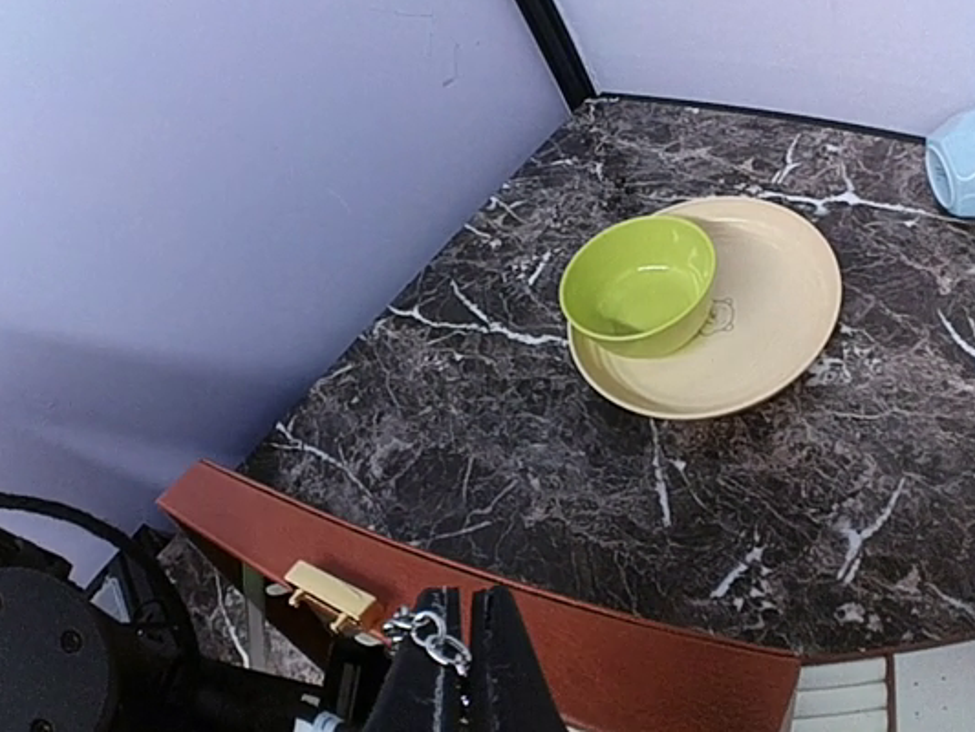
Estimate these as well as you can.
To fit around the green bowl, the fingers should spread 10.7 cm.
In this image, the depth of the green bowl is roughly 45.7 cm.
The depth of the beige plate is 40.9 cm.
